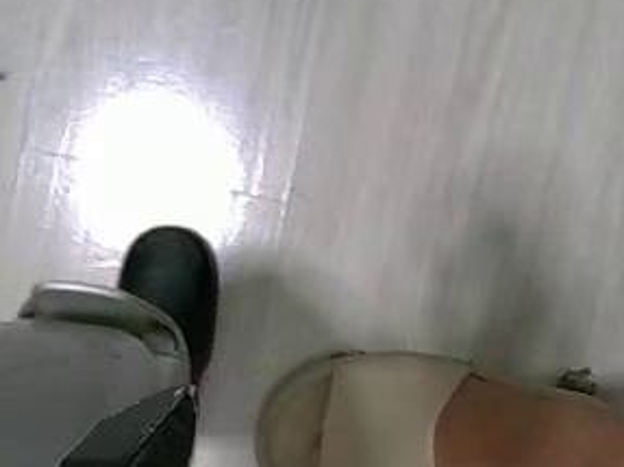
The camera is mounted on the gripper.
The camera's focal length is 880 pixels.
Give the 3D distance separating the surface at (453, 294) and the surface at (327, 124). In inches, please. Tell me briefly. About 6.1in.
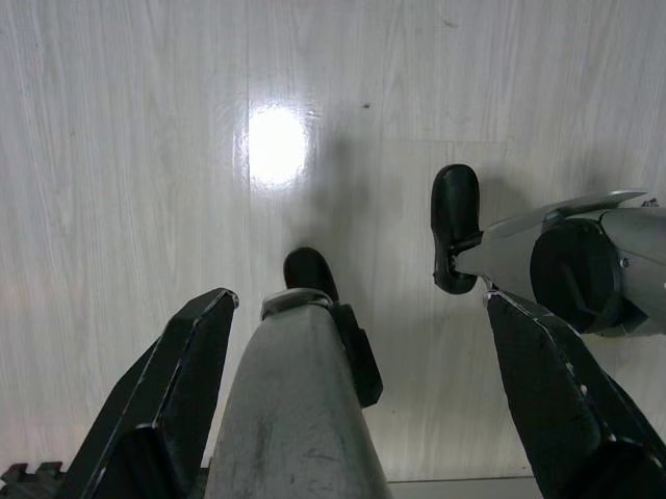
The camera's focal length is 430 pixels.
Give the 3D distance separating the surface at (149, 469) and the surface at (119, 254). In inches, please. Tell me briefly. About 24.6in.
